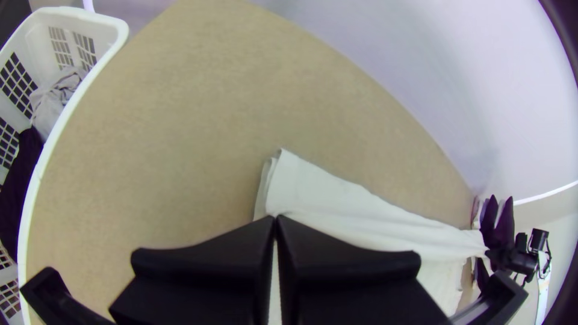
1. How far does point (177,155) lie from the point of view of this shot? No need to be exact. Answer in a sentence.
I'd say 17 centimeters.
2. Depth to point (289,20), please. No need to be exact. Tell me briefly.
About 34 centimeters from the camera.
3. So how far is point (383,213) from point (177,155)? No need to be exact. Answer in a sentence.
It's about 24 centimeters.
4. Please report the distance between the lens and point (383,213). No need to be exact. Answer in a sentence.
That's 23 centimeters.
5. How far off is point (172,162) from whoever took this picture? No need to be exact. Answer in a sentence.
That's 17 centimeters.
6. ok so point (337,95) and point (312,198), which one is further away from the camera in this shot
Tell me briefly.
Point (337,95), by depth.
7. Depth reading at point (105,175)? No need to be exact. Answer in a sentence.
It's 14 centimeters away.
